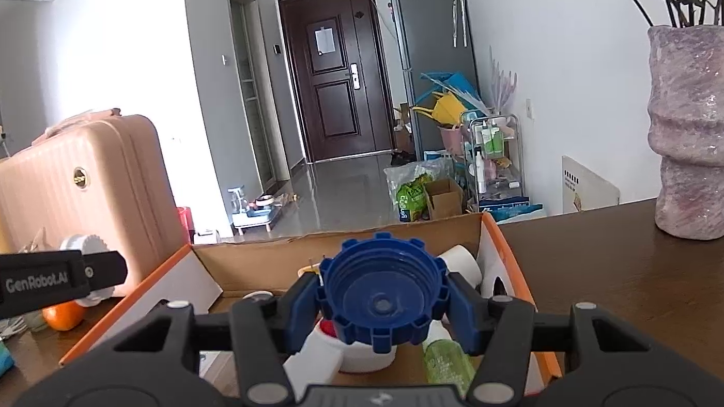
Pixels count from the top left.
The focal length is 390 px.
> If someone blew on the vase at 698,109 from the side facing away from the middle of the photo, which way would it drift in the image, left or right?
left
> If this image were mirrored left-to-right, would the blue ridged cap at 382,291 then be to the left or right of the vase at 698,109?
right
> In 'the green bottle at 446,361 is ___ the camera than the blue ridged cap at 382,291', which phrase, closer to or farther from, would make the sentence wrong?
closer to
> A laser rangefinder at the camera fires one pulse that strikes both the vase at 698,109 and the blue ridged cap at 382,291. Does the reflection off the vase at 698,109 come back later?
yes
